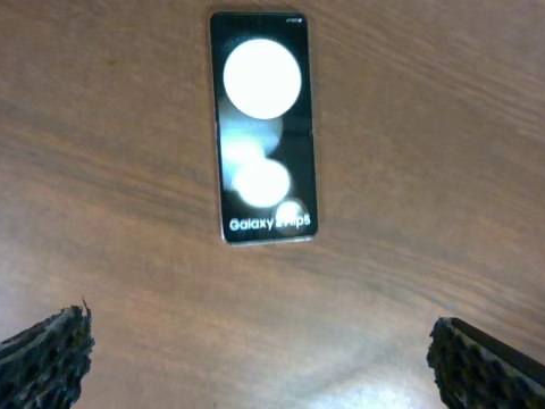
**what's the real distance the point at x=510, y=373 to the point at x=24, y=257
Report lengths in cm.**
Roughly 27.9 centimetres in a straight line.

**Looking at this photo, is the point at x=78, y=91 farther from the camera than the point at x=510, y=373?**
yes

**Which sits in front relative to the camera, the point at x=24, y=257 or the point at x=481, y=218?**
The point at x=24, y=257 is closer to the camera.

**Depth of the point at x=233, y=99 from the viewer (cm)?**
Depth: 26.6 centimetres.

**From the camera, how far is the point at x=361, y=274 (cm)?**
28.9 centimetres, roughly.

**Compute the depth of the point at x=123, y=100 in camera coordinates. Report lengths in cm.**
25.6 centimetres or so.

